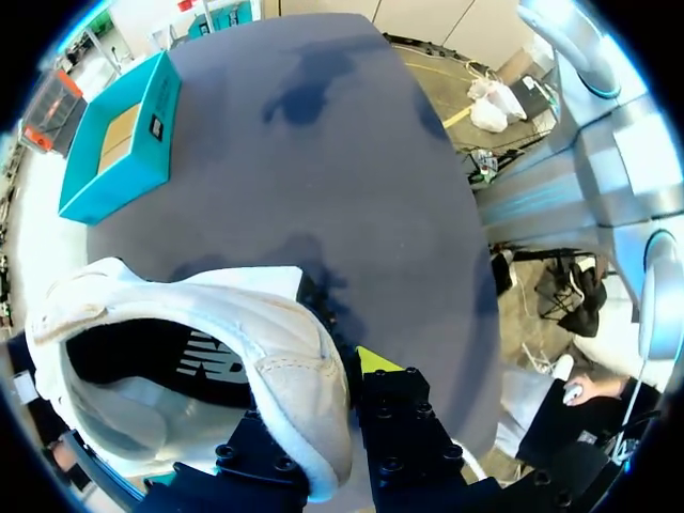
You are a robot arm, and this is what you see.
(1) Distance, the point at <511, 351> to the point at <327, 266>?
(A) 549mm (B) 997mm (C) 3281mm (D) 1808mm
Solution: D
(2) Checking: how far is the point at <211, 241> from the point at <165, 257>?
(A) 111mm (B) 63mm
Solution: A
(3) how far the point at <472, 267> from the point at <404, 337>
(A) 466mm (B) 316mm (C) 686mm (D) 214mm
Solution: D
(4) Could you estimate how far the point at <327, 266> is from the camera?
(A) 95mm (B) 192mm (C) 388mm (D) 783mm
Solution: C
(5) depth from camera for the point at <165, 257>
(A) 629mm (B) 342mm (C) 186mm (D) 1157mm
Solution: B
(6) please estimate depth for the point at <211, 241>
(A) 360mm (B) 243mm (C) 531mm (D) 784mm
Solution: A
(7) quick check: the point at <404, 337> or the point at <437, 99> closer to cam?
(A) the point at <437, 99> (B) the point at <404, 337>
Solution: B
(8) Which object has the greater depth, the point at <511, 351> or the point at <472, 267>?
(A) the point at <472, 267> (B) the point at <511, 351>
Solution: B
